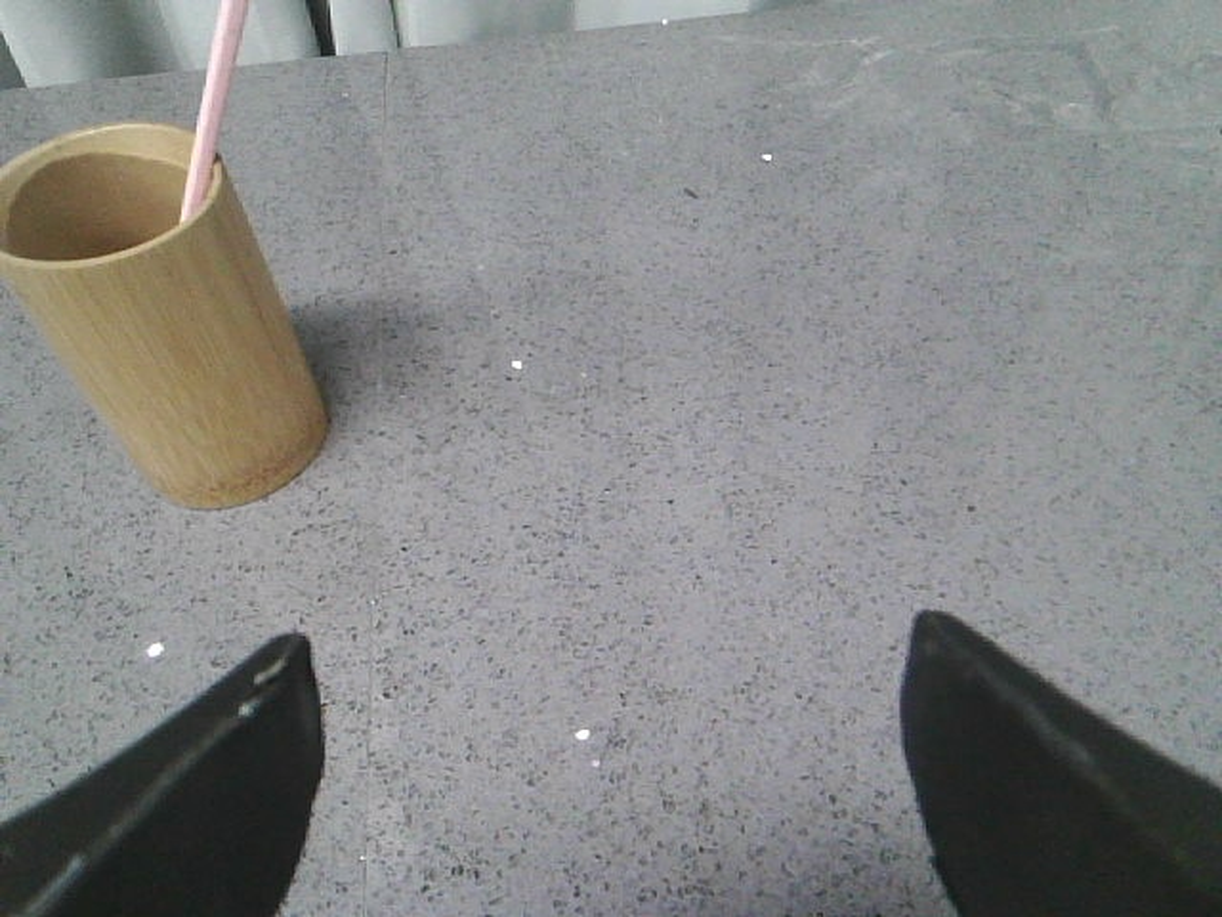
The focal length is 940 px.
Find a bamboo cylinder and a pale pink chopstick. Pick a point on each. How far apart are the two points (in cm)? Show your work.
Bamboo cylinder: at (163, 314), depth ~ 30.6 cm
Pale pink chopstick: at (218, 62), depth ~ 29.9 cm
Offset across the image ~ 8.1 cm
Depth offset = 30.6 - 29.9 = 0.7 cm
Straight-line distance = sqrt(offset across the image**2 + depth offset**2) = sqrt(8.1**2 + 0.7**2) = 8.1 cm
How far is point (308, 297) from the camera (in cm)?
47.0
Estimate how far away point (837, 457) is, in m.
0.394
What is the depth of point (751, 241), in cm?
48.7
